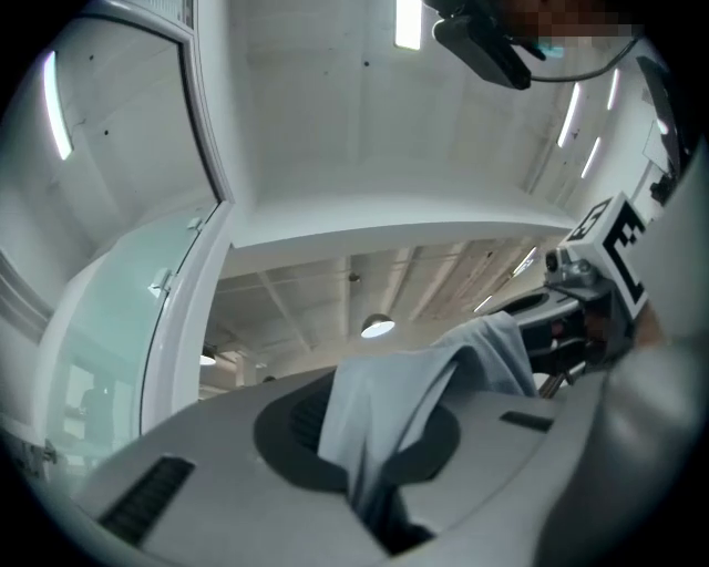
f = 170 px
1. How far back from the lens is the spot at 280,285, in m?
3.025 meters.
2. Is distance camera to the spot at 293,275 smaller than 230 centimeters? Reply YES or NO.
NO.
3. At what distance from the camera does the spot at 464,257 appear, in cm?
408.3 centimeters.
